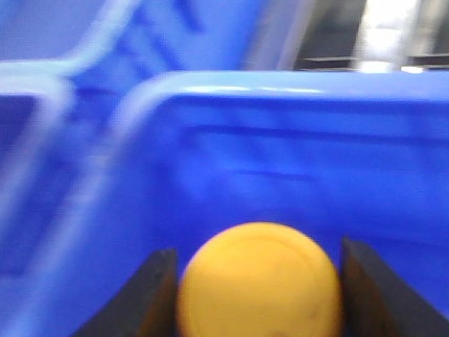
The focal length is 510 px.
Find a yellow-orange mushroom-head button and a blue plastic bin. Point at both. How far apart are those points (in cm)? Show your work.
Yellow-orange mushroom-head button: pixel (259, 297), depth ≈ 10.2 cm
Blue plastic bin: pixel (447, 169), depth ≈ 23.1 cm
Offset across the image ≈ 8.8 cm
Depth offset = 23.1 - 10.2 = 12.9 cm
Straight-line distance = √(offset across the image² + depth offset²) = √(8.8² + 12.9²) = 15.6 cm
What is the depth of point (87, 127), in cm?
30.2
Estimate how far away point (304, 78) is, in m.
0.22
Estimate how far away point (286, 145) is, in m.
0.26
